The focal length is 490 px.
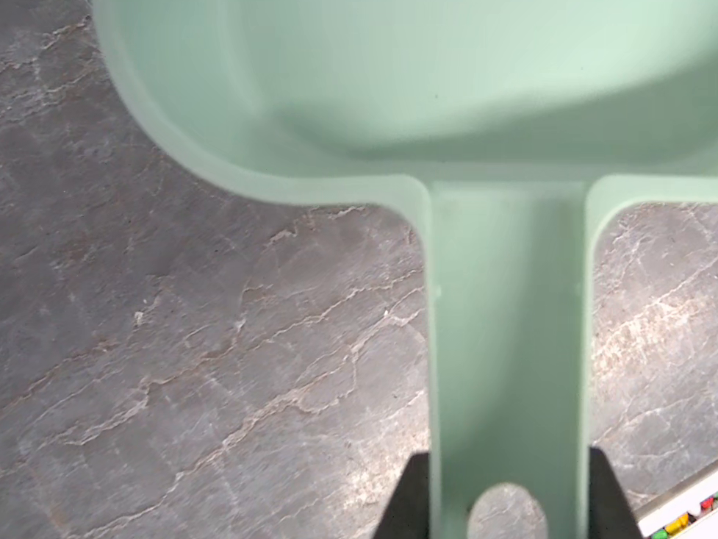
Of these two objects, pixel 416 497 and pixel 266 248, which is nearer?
pixel 416 497

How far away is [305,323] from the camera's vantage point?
0.869 feet

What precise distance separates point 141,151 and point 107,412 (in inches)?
4.46

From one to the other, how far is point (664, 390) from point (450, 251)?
0.242 m

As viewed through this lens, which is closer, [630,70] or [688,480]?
[630,70]

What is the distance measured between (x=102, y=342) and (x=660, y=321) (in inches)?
10.89

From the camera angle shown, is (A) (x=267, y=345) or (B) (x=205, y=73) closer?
(B) (x=205, y=73)

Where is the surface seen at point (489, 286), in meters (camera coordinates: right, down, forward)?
(0.020, 0.002, 0.073)

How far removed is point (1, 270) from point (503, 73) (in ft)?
0.839

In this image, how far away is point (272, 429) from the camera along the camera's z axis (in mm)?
271

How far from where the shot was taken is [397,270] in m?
0.258

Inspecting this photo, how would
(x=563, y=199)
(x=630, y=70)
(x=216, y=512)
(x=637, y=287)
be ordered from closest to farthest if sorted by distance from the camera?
1. (x=563, y=199)
2. (x=630, y=70)
3. (x=637, y=287)
4. (x=216, y=512)

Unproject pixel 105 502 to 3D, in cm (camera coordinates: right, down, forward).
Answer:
(-10.8, 9.6, 28.0)

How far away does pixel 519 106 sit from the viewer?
0.333 ft

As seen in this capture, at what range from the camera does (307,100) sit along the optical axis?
0.114 metres

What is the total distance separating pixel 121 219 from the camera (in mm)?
269

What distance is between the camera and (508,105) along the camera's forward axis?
102 millimetres

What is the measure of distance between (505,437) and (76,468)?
0.842ft

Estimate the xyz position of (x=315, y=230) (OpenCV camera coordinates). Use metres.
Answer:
(-0.019, -0.019, 0.261)

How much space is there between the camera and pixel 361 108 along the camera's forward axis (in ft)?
0.365

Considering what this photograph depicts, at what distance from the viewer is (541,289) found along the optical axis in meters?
0.070

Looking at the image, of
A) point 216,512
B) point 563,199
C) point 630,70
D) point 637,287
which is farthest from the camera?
point 216,512

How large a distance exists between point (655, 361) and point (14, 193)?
0.322 metres
